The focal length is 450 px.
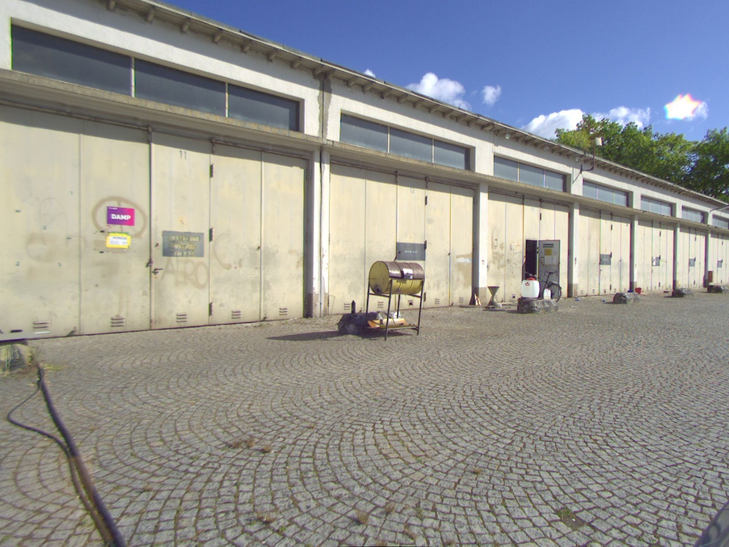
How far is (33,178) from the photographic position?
7.45 meters

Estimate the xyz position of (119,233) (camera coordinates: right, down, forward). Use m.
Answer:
(-4.31, -0.69, 8.20)

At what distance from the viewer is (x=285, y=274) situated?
1017 cm

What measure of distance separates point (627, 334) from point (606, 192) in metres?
12.9

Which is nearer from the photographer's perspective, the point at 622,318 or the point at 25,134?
the point at 25,134

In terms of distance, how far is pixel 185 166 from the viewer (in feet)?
29.0

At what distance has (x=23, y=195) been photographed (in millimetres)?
7398

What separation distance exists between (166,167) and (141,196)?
0.71m

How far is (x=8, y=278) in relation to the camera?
731cm

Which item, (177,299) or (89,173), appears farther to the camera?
(177,299)

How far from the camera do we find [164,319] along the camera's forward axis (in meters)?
8.67

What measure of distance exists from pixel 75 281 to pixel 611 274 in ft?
65.7

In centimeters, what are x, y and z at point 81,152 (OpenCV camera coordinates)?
(-473, -196, 781)

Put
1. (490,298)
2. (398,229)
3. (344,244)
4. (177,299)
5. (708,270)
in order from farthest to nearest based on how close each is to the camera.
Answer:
1. (708,270)
2. (490,298)
3. (398,229)
4. (344,244)
5. (177,299)

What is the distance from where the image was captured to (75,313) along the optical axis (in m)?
7.83

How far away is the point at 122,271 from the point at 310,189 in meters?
4.21

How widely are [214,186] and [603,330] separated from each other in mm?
8490

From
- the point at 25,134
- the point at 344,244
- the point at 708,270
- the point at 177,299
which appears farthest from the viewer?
the point at 708,270

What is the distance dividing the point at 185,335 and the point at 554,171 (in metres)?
14.5

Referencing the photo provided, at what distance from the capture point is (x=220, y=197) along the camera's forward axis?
9.24m

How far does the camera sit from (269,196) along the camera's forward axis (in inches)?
389

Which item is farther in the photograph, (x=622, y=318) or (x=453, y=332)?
(x=622, y=318)

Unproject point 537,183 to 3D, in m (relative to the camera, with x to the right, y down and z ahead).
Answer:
(6.37, -3.17, 16.30)
